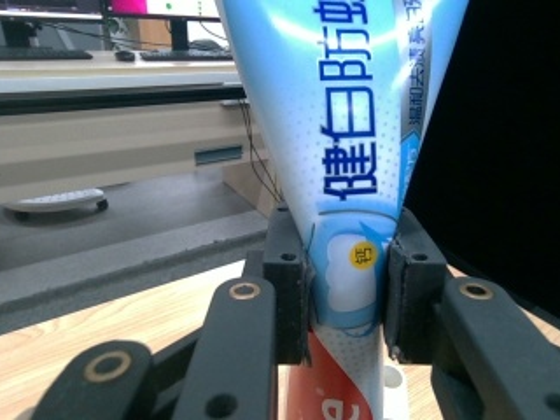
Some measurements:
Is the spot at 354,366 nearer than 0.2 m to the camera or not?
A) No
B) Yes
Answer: B
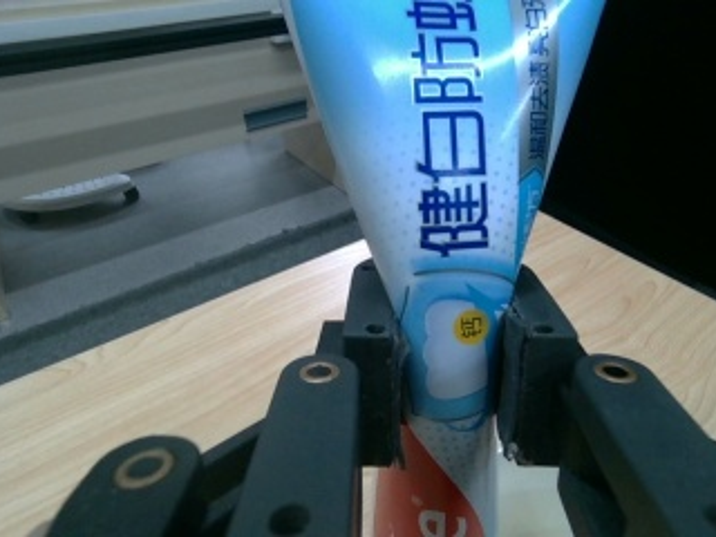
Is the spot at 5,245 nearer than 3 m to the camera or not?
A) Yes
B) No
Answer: A
